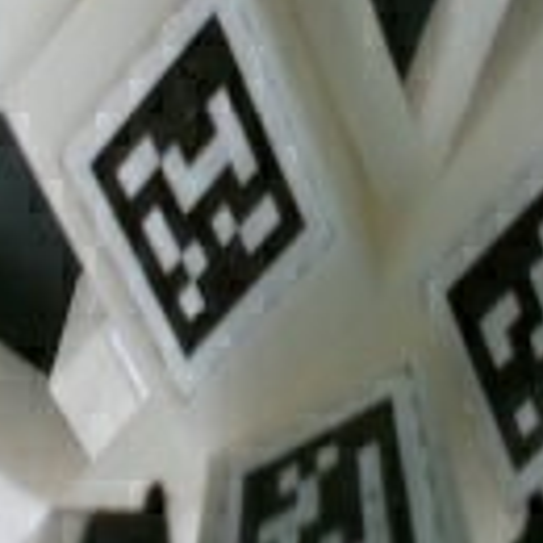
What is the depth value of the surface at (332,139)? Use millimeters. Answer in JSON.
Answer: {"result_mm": 86}
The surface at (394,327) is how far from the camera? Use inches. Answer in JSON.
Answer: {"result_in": 3.5}
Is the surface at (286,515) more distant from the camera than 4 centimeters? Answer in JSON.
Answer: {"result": true}
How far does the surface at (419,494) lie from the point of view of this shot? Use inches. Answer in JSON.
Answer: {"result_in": 2.8}
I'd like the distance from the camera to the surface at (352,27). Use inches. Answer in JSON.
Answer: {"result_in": 3.4}
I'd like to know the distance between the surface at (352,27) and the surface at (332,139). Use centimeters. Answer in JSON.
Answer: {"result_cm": 0.9}
